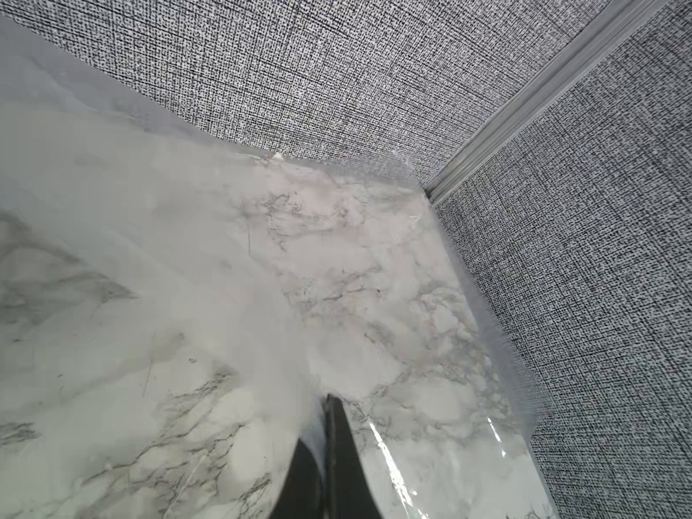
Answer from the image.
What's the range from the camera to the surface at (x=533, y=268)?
53.7 centimeters.
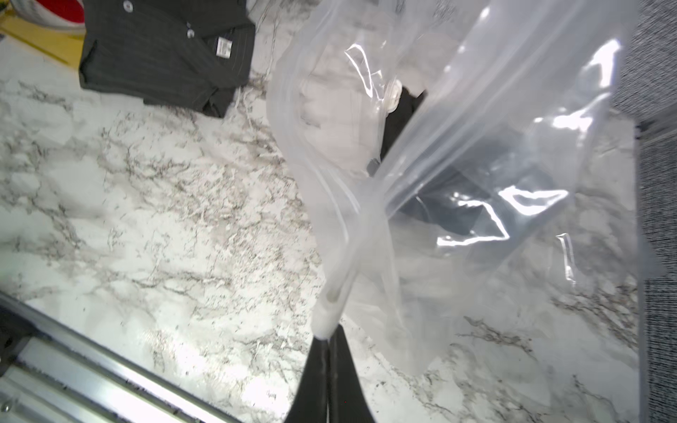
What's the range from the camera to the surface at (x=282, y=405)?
28.3 centimeters.
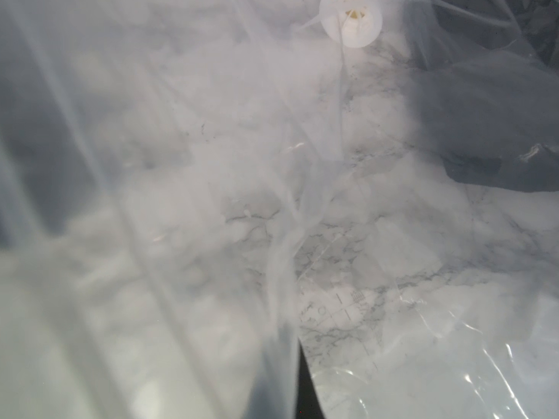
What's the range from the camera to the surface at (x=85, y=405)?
16.2 centimeters.
